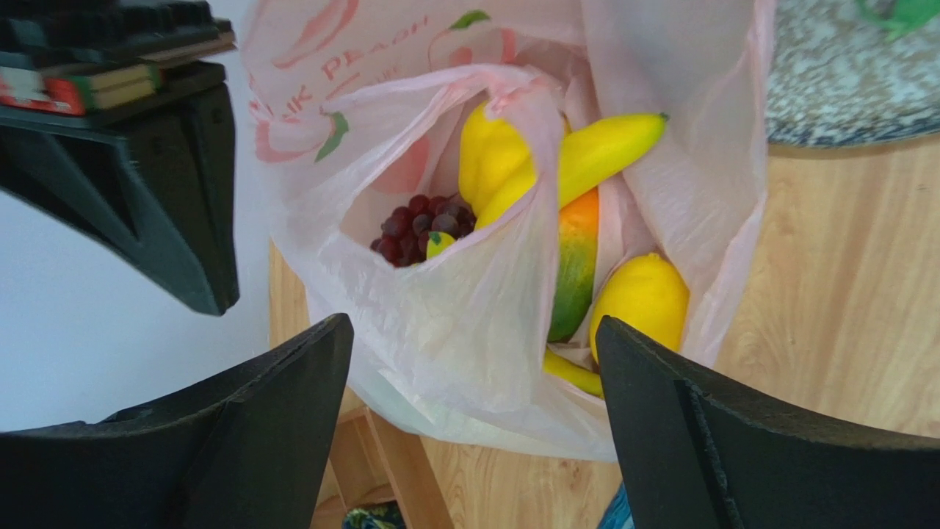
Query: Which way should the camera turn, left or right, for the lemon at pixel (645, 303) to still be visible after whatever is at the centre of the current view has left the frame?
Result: right
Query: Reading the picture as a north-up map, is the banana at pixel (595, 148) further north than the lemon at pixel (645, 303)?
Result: yes
